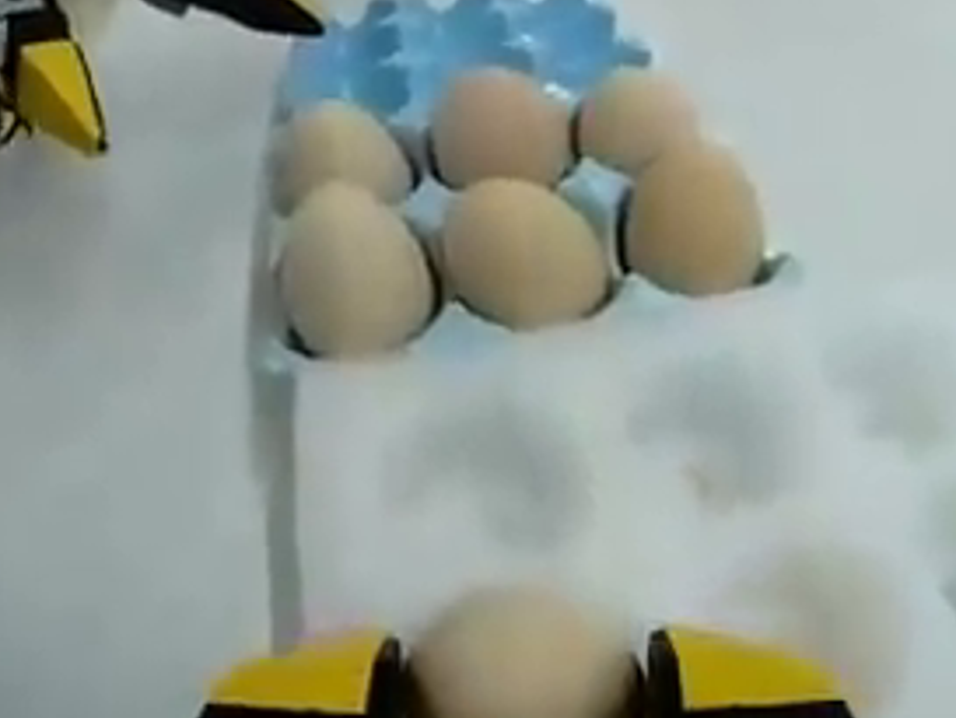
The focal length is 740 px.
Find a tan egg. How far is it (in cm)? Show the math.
Location: (523, 257)
Endpoints: (439, 253), (604, 253)
Size in pixels = 604 - 439 = 165 px
True size ~ 4.4 cm
Distance = focal length * true size / size in pixels = 740 * 4.4 / 165 = 19.7 cm
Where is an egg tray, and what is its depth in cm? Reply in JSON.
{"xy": [327, 71], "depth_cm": 30.6}
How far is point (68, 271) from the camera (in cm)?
25.7
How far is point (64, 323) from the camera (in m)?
0.235
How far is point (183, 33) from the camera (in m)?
0.431
